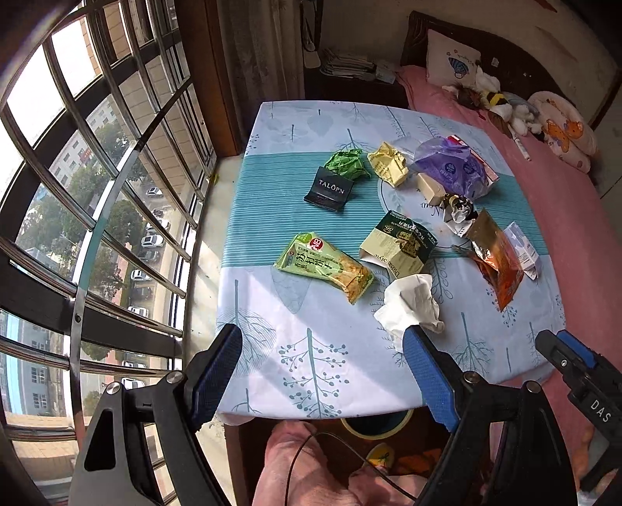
blue leaf-print cloth pixel ... (311,357)
the green cracker packet at pixel (326,268) camera depth ... 12.6 in
crumpled white tissue position in the image ... (411,307)
straight-line distance the purple bag at pixel (453,167) to the point at (254,402) ... 19.1 in
the point at (371,397) depth from viewpoint ... 10.4 in
the point at (157,235) z distance from camera ... 21.0 in
